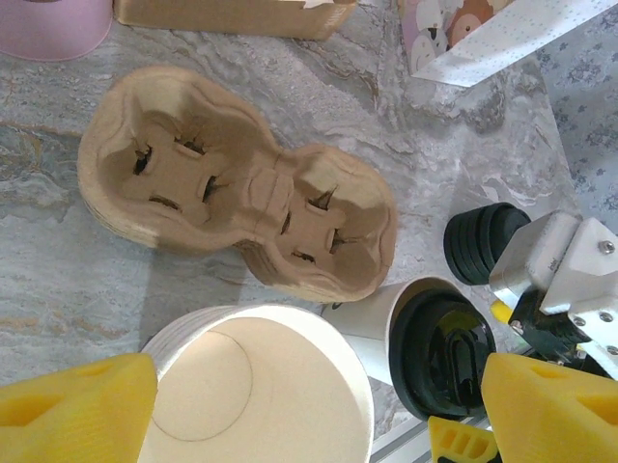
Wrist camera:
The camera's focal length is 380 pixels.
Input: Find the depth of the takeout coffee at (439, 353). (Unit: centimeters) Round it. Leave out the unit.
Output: 24
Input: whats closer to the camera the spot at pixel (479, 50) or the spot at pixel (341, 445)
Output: spot at pixel (341, 445)
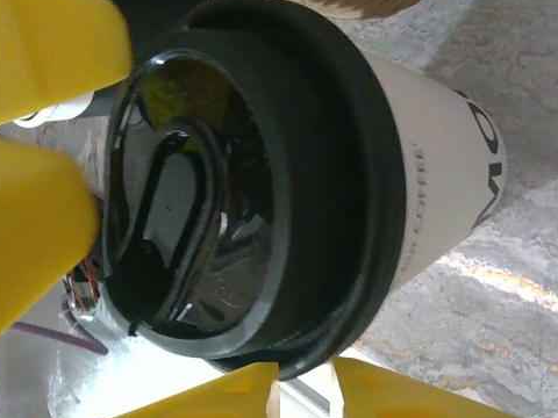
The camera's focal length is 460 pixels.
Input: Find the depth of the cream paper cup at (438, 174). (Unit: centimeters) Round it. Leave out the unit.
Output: 10
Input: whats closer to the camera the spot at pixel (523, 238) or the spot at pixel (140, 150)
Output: spot at pixel (140, 150)
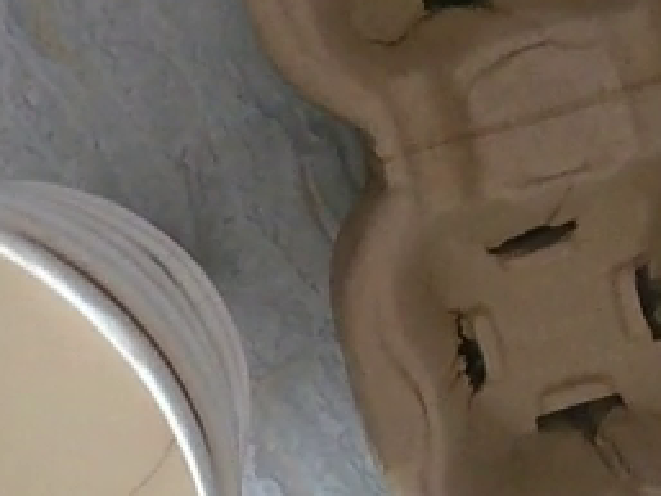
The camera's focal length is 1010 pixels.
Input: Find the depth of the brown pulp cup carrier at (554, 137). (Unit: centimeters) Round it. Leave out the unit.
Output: 22
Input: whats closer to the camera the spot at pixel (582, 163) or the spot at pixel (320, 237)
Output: spot at pixel (582, 163)
